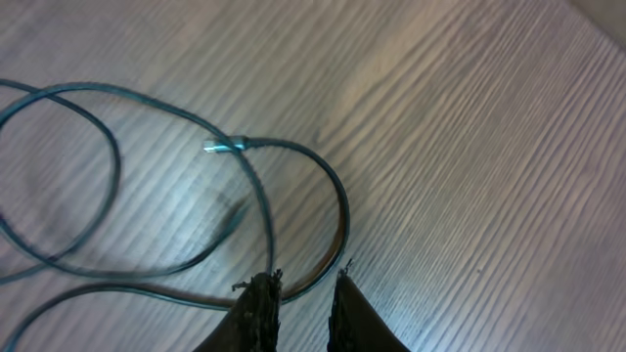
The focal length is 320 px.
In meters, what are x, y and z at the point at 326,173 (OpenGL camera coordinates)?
(0.013, 0.001, -0.249)

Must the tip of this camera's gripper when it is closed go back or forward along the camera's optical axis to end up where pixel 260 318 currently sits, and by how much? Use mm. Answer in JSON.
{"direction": "back", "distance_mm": 28}

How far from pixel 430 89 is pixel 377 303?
18.2cm

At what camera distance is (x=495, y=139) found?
0.28 m

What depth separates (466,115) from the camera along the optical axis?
0.27 metres

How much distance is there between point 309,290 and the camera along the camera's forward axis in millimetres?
242

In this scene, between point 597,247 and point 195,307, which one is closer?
point 195,307

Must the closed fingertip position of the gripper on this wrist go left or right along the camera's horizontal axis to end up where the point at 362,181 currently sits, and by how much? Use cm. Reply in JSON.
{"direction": "right", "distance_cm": 4.2}

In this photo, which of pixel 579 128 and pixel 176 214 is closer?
pixel 176 214

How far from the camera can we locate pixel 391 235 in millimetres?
256

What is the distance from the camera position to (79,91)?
0.22 m

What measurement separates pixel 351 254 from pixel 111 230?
176 millimetres

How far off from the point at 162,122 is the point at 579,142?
0.36 m

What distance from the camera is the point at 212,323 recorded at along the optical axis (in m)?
0.23

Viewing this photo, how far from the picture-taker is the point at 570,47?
0.971ft

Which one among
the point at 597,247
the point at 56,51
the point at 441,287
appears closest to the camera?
the point at 56,51

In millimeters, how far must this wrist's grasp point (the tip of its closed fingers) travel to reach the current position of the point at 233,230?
151

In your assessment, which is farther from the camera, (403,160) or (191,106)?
(403,160)

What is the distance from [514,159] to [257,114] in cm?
22.7

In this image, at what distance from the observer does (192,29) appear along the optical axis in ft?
0.78

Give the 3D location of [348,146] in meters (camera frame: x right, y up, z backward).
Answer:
(0.031, 0.023, -0.253)

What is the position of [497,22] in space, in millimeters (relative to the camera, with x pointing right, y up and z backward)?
(169, 137, -283)

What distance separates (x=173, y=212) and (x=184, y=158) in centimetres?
4.0

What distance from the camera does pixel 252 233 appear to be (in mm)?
237

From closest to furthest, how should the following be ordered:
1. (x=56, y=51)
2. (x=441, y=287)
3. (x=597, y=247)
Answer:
(x=56, y=51) < (x=441, y=287) < (x=597, y=247)

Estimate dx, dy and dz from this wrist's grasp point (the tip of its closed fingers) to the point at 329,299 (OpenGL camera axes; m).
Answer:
(0.015, -0.062, -0.149)

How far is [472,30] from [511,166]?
125 mm
